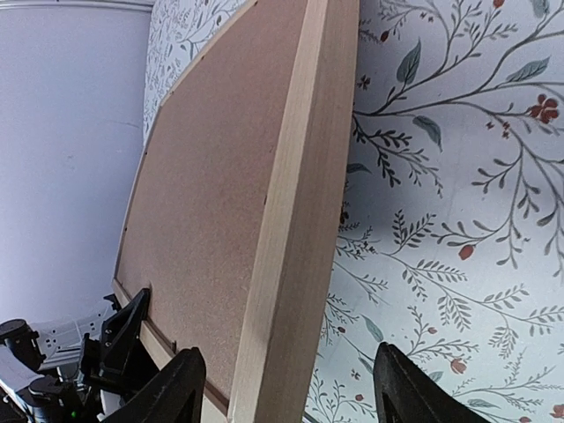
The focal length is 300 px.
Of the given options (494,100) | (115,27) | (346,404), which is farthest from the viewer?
(115,27)

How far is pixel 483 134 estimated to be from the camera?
14.0cm

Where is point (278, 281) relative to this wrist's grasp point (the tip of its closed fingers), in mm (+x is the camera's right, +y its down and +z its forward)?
(-3, -29, 3)

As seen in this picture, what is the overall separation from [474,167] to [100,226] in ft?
2.794

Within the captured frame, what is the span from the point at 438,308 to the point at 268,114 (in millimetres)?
159

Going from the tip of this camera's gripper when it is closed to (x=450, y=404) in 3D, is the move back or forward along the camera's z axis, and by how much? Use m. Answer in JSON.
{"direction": "back", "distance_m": 0.040}

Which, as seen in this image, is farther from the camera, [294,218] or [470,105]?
[470,105]

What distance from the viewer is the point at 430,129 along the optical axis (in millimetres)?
166

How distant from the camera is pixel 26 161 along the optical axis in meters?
0.569

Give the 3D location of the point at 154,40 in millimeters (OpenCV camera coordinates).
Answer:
(-315, -415, 608)

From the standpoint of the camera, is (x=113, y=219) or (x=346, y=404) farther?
(x=113, y=219)

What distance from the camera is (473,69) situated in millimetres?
136

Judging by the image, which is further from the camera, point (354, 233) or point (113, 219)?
point (113, 219)

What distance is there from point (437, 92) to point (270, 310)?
0.514 feet

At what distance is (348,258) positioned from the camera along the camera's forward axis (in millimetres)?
230

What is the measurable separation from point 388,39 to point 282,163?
140 millimetres

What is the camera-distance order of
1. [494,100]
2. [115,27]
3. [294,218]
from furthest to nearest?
[115,27], [494,100], [294,218]

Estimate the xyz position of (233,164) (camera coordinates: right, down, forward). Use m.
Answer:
(-0.028, -0.025, 0.164)

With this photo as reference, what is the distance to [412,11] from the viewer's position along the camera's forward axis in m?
0.157

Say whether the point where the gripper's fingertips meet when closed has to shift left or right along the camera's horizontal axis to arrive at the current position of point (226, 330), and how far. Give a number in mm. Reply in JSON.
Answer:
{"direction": "left", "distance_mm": 29}

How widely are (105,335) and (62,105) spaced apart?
0.679 m

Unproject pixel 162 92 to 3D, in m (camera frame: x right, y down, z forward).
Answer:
(-0.251, -0.242, 0.557)

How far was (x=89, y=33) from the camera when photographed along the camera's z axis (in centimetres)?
60.2

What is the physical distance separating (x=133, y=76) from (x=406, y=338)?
864 millimetres

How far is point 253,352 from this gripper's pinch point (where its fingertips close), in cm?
1.3

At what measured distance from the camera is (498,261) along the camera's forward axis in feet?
0.458

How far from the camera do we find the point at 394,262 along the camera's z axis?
19.7 centimetres
